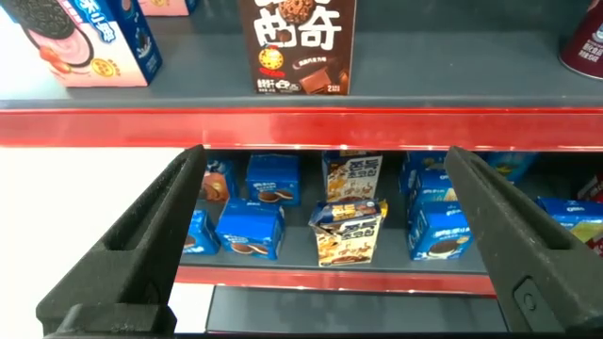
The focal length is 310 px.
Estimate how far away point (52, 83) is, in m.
0.283
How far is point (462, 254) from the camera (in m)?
0.572
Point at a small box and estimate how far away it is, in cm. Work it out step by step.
Pixel: (273, 169)
Edges: (247, 179), (299, 179)
Size in the image = 299 - 247 = 52 px
Actual size: about 10.1 cm
Distance = focal length * actual size / size in the image = 310 * 10.1 / 52 = 60.2 cm
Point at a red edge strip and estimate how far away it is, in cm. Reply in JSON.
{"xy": [332, 281], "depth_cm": 57.0}
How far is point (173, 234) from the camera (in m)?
0.096
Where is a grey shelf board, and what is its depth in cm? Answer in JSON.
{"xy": [462, 53], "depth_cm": 31.5}
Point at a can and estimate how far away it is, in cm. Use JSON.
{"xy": [580, 55], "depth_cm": 28.4}
